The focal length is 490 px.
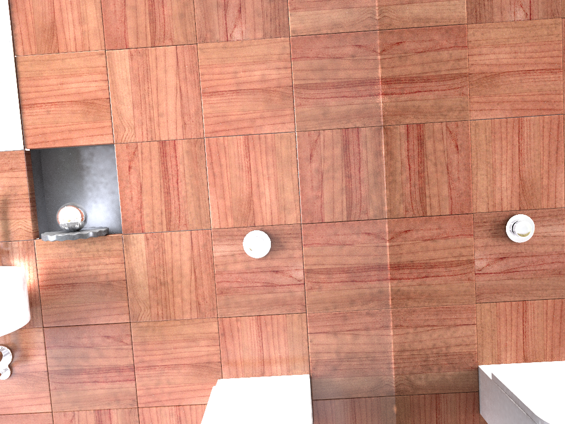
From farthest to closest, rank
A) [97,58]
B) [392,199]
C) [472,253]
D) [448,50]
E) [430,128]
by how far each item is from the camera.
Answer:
[97,58], [392,199], [430,128], [448,50], [472,253]

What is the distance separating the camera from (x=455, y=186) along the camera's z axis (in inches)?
37.6

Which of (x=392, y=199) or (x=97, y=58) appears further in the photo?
(x=97, y=58)

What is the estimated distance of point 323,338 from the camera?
5.68 feet

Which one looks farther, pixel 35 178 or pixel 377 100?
pixel 35 178

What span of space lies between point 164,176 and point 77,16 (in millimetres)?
613

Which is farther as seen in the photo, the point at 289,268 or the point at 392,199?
the point at 289,268

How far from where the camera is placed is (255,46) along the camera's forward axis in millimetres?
1658

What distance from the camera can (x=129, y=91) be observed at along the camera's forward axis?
168cm

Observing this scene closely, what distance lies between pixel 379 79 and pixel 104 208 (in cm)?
110

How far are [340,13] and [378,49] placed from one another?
0.58 ft

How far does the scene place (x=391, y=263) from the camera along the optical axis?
1656mm

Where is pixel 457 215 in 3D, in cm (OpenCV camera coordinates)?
(34, 1, 95)

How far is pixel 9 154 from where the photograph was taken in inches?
67.3

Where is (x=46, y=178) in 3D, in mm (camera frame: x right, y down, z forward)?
(-883, -127, 1831)

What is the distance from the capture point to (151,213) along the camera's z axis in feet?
5.63

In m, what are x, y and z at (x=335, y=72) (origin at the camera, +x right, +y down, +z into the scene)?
(0.18, -0.47, 1.65)

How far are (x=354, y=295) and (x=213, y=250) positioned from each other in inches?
20.4

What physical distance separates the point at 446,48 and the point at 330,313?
103 cm

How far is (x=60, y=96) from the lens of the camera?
1691mm

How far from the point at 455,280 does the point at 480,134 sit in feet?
1.05

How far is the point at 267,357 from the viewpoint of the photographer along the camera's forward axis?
1.75 m

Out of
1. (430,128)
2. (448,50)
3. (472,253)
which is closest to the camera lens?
(472,253)
